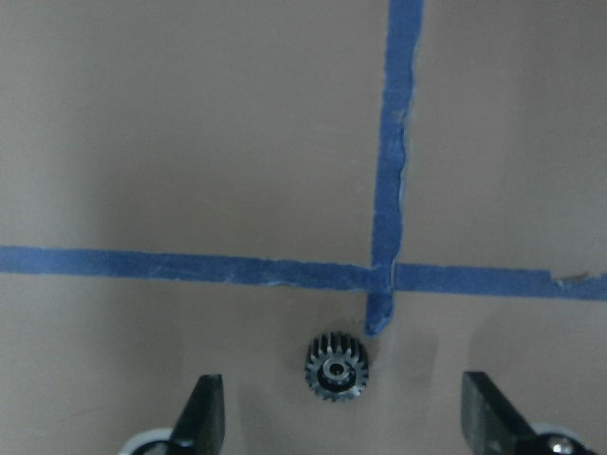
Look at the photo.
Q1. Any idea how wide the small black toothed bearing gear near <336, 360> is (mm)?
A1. The small black toothed bearing gear near <336, 360>: about 21 millimeters.

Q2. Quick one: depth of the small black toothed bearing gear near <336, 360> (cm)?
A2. I'd estimate 15.1 centimeters.

